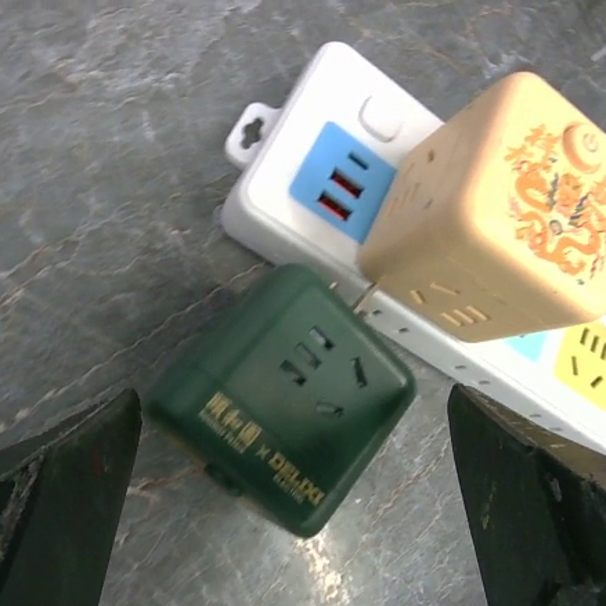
Q: Which way, and how far, should the hand shift sideways to be centered on the beige cube plug near (x=502, y=231)? A rough figure will do.
A: Right 5 centimeters
Q: fingertips to the white power strip near (x=342, y=89), forward component along the tool axis only? A rough figure will do.
A: 11 centimeters
Q: Left or right of the claw is the white power strip near (x=342, y=89)?
A: Right
